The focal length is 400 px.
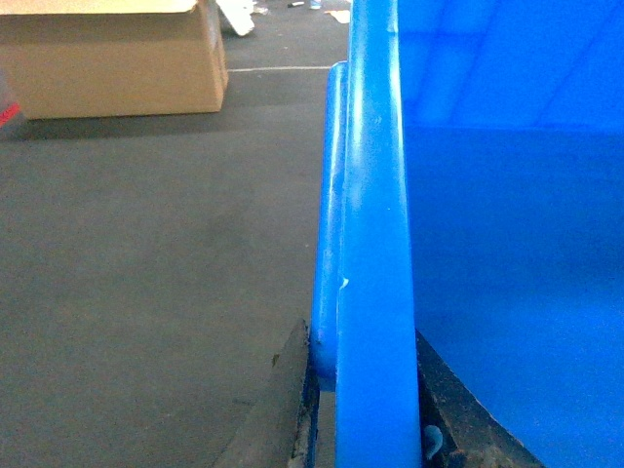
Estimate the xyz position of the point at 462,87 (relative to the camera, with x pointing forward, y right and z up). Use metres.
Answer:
(0.266, 0.096, 0.105)

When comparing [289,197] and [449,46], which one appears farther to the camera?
[289,197]

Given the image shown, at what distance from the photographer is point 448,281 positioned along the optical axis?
0.810ft

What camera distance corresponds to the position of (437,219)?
0.878ft

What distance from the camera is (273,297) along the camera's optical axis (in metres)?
0.492

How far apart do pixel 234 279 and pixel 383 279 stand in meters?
0.463

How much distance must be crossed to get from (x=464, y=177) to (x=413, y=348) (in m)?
0.234

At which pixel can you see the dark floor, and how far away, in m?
(147, 274), 0.530 m

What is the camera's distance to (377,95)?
106 mm

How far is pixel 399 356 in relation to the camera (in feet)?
0.238

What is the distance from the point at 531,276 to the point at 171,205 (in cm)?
57.3

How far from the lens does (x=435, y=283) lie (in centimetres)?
24.6

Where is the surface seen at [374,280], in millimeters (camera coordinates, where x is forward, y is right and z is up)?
(77, 10, -7)

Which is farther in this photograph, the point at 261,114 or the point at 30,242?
the point at 261,114

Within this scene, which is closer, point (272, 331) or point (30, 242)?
point (272, 331)

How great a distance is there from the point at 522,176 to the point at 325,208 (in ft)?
0.785

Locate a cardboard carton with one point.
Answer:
(118, 58)

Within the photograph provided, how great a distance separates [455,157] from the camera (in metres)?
0.287

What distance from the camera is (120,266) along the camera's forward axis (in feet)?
1.782
